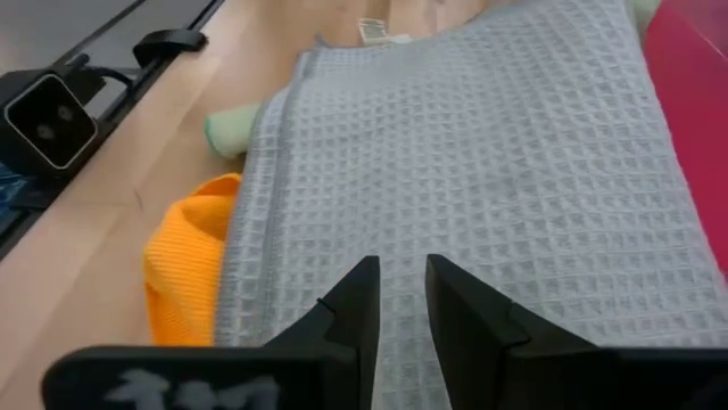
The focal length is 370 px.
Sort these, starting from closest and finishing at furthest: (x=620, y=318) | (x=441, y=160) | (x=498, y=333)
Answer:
(x=498, y=333) < (x=620, y=318) < (x=441, y=160)

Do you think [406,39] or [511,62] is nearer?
[511,62]

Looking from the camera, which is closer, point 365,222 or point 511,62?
point 365,222

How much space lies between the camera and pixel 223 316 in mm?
138

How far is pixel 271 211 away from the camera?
173 millimetres

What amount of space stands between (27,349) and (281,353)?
0.19m

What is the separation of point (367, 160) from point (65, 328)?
158 mm

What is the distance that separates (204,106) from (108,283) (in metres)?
0.15

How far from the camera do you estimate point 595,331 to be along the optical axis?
0.12 metres

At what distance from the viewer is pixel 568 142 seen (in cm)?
15.4

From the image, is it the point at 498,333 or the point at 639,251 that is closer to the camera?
the point at 498,333

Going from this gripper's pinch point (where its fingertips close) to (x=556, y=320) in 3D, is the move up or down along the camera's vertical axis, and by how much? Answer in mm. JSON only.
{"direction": "down", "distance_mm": 19}

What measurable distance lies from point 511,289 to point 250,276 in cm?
10.0

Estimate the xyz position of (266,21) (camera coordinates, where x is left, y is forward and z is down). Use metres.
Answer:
(0.099, 0.366, -0.185)

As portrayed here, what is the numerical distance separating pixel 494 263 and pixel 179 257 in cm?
12.2

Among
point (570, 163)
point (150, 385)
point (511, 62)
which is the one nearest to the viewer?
point (150, 385)

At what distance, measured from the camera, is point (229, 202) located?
0.18 m

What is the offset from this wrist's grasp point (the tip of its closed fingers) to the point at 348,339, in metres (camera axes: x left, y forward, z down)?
(0.013, -0.049, 0.003)

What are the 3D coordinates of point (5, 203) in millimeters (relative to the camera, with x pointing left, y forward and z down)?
(206, 208, -2)

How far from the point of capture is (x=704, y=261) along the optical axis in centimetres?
12.5

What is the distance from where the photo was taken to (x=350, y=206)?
17.3cm

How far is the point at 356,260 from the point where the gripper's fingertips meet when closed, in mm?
48

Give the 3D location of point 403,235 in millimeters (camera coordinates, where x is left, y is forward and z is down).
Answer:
(-16, 155, 12)

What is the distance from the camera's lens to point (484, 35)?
0.726 feet

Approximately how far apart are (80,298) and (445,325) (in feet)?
0.58

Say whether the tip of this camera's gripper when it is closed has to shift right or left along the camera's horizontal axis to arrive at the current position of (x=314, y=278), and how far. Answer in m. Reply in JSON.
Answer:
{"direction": "left", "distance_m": 0.032}

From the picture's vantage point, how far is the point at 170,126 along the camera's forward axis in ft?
0.84
